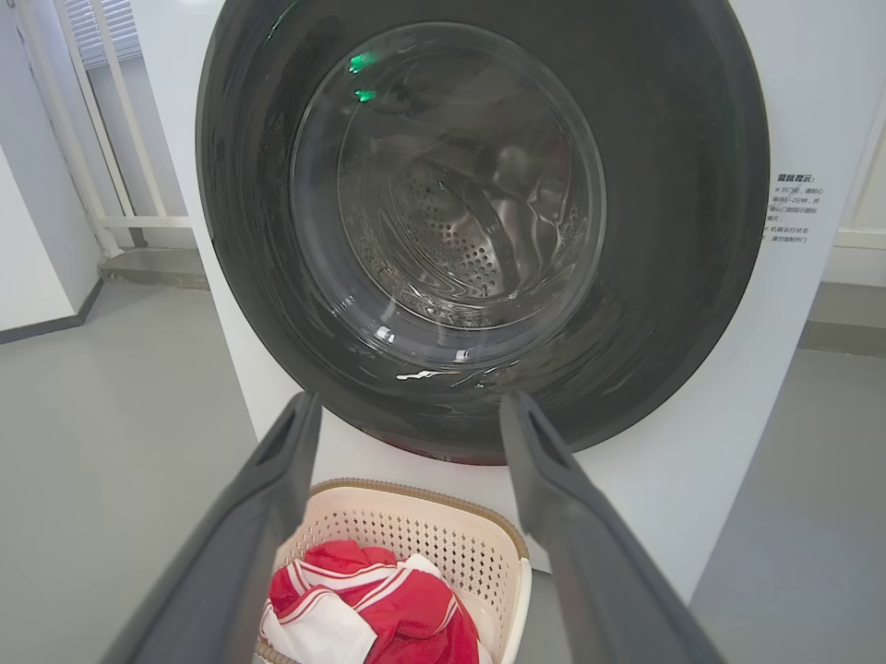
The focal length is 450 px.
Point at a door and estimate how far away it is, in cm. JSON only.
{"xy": [683, 184], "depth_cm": 27.3}
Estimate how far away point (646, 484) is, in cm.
42.4
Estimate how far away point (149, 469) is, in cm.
79.2
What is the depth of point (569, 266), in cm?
37.5
